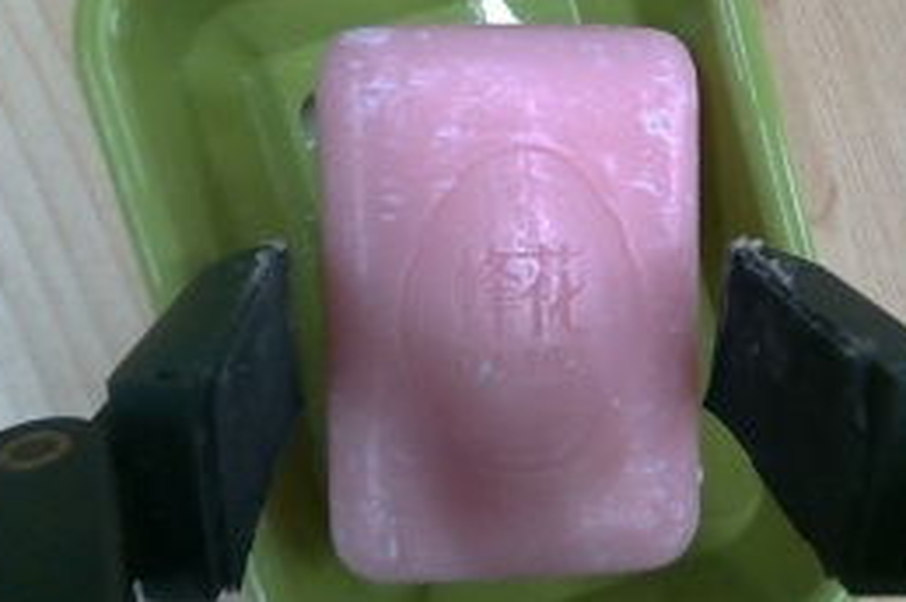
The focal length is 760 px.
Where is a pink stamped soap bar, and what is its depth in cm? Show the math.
Position in the image: (512, 292)
Opposite edges: (505, 31), (520, 577)
Size in pixels = sqrt((520 - 505)^2 + (577 - 31)^2) = 546 px
Real size: about 6.1 cm
Distance = focal length * real size / size in pixels = 760 * 6.1 / 546 = 8.5 cm
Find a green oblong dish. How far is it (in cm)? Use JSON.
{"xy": [145, 15], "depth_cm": 10.1}
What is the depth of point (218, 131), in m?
0.12
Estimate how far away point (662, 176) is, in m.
0.09
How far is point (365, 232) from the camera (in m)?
0.08
